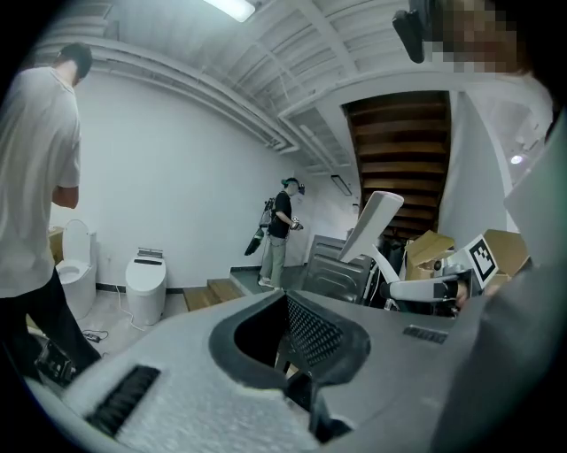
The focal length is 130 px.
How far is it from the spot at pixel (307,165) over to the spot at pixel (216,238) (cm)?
253.4 cm
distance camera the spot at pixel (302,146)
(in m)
2.118 m
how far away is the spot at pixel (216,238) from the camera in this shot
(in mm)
1750 mm
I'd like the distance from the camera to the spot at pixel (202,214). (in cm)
157.2 cm
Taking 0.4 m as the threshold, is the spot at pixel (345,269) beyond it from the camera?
yes
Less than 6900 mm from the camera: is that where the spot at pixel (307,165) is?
yes
